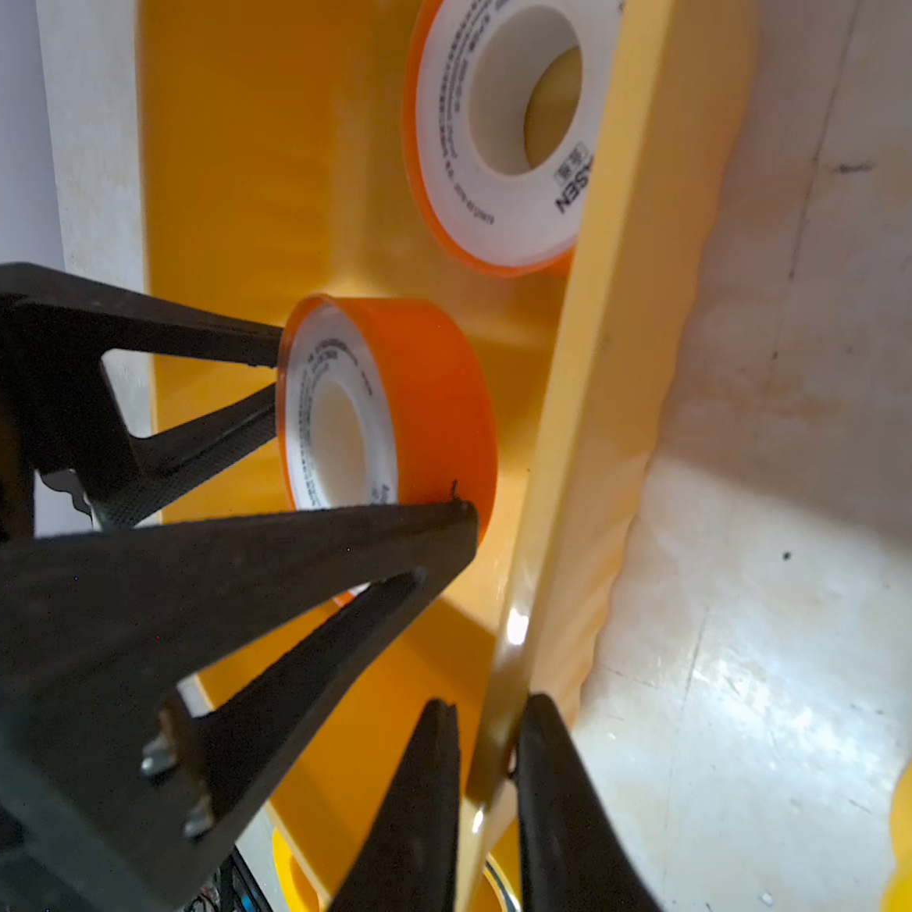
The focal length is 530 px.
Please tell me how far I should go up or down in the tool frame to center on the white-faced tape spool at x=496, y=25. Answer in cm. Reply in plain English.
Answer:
The up/down move of the end effector in its own frame that lines it up with the white-faced tape spool at x=496, y=25 is 11.2 cm up.
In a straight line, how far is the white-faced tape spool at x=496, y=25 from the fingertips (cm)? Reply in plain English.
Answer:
My estimate: 14.3 cm.
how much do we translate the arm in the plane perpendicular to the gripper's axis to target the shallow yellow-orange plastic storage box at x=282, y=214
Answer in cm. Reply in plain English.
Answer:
Jog 7.7 cm to the left and 6.7 cm up.
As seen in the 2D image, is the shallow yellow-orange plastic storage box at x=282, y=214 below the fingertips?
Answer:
No.
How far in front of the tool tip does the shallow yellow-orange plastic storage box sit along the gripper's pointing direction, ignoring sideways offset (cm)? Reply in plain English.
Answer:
14.1 cm.
